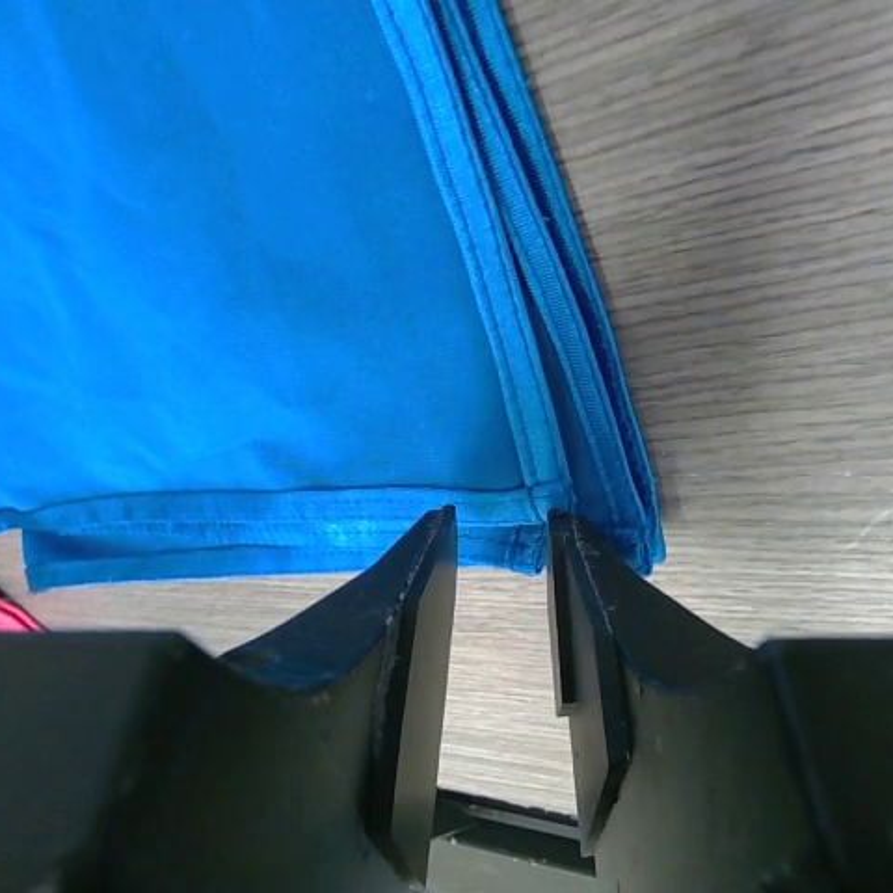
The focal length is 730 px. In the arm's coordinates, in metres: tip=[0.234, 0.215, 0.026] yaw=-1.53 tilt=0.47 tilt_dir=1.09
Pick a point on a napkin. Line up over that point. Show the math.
Napkin: at (199, 242)
Spot straight below the gripper: (520, 507)
Error right in the image ≈ -0.074 m
Error up in the image ≈ 0.047 m
Image right, in the arm's axes = (cos(yaw), sin(yaw)) = (cos(-1.53), sin(-1.53)) = (0.041, -0.999)
Image up, in the arm's axes = (-sin(yaw), cos(yaw)) = (0.999, 0.041)
Move = error right * image right + error up * image up = -0.074 * (0.041, -0.999) + 0.047 * (0.999, 0.041) = (0.044, 0.076) m
New position = tip + move = (0.234, 0.215) + (0.044, 0.076) = (0.278, 0.291) m
Distance to move = sqrt(0.044^2 + 0.076^2) = 0.088 m
Lined up to begin with (within 0.02 m)? 0.088 >= 0.02, so no
